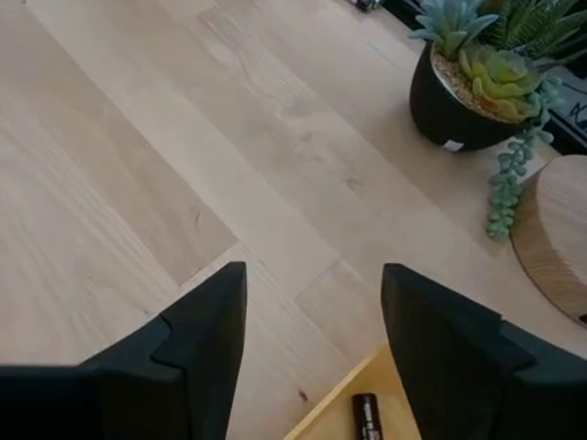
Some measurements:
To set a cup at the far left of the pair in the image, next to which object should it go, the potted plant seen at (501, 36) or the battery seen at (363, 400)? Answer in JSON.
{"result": "the battery"}
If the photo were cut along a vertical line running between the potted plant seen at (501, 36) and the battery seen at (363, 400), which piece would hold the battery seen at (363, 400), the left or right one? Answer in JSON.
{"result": "left"}
